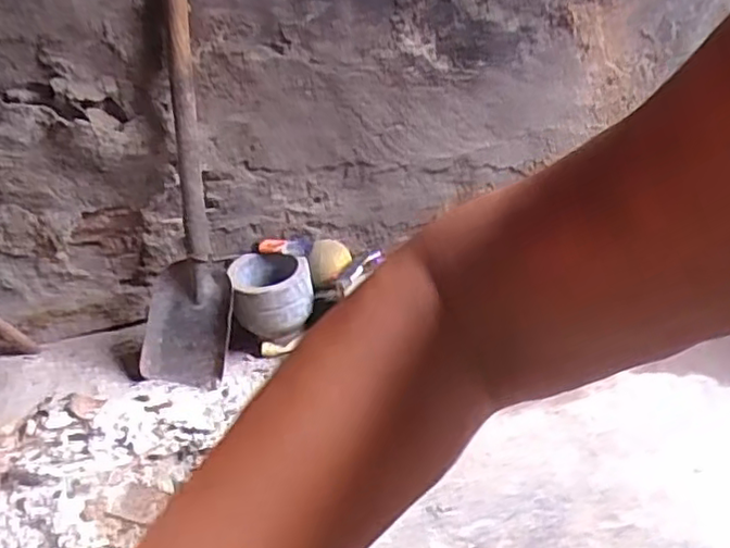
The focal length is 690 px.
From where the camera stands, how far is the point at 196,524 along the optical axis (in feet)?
0.847

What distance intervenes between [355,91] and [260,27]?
14.0 centimetres

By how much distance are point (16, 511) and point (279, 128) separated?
0.519 m

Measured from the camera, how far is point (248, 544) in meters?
0.252

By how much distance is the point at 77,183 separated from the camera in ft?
2.864

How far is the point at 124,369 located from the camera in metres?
0.978

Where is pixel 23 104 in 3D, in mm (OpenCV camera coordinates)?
(-385, -191, 811)

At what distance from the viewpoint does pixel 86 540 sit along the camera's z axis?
69.8cm

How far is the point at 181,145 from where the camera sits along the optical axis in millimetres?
831

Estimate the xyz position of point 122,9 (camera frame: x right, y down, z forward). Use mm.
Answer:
(-261, -285, 767)

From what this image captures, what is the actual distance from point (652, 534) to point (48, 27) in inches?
31.70

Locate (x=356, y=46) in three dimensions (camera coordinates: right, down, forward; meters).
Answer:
(-0.009, -0.277, 0.846)

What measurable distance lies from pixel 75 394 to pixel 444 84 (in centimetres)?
62.2

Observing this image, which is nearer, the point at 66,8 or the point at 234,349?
the point at 66,8

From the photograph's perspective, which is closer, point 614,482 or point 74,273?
point 614,482

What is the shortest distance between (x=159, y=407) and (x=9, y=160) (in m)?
0.341

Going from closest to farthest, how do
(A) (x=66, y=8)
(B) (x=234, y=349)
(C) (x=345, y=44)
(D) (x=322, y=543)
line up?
(D) (x=322, y=543) < (A) (x=66, y=8) < (C) (x=345, y=44) < (B) (x=234, y=349)

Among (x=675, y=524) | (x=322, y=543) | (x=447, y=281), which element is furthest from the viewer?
(x=675, y=524)

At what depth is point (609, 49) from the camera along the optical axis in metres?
0.915

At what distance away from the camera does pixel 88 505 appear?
73.2cm

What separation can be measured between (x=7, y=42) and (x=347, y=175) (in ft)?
1.357

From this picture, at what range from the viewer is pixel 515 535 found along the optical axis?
65.6 centimetres

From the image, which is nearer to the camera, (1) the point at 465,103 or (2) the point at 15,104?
(2) the point at 15,104
